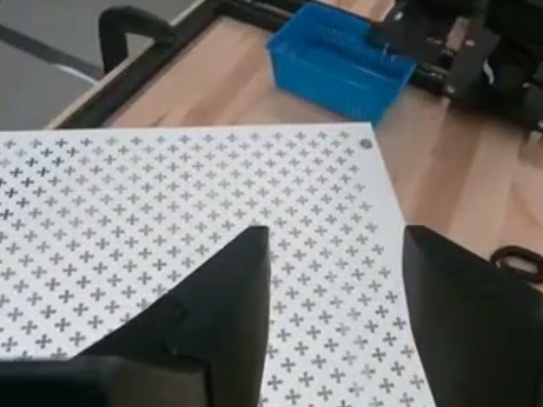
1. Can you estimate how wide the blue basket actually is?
around 15.6 cm
